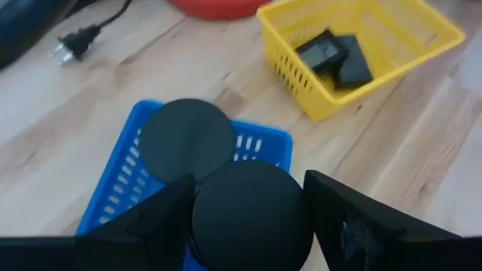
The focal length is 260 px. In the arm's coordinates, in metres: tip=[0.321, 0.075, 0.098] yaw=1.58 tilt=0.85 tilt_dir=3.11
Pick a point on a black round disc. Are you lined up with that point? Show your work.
Black round disc: at (246, 216)
Where the gripper would land if it went straight down: (252, 182)
Offset right in the picture ≈ -0.004 m
Offset up in the picture ≈ -0.017 m
Picture right, in the arm's axes = (cos(yaw), sin(yaw)) = (cos(1.58), sin(1.58)) = (-0.009, 1.000)
Picture up, in the arm's axes = (-sin(yaw), cos(yaw)) = (-1.000, -0.009)
Move = offset right × picture right + offset up × picture up = -0.004 × (-0.009, 1.000) + (-0.017) × (-1.000, -0.009) = (0.017, -0.004) m
Target = tip + move = (0.321, 0.075) + (0.017, -0.004) = (0.338, 0.071) m
Distance to move = √(0.017² + (-0.004)²) = 0.017 m
Lined up (within 0.02 m)? 0.017 < 0.02, so yes
